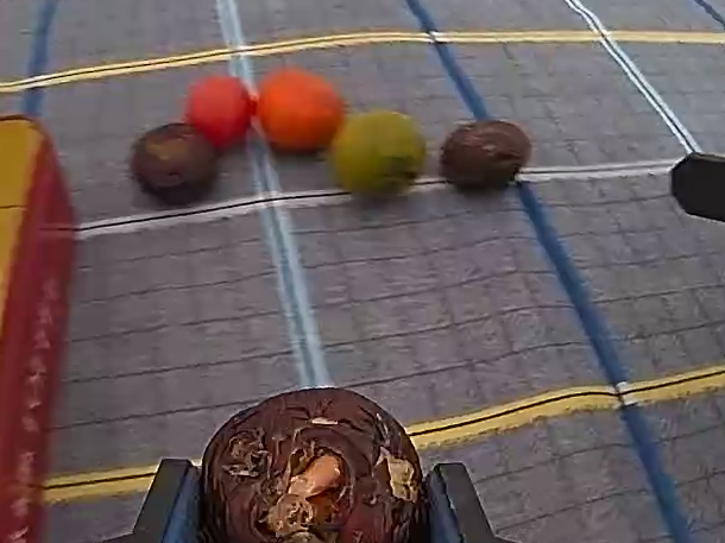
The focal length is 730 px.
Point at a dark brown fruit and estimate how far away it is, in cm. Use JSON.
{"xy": [313, 522], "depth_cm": 10.0}
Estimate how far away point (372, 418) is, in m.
0.113
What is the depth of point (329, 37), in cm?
36.5
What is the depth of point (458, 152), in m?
0.283
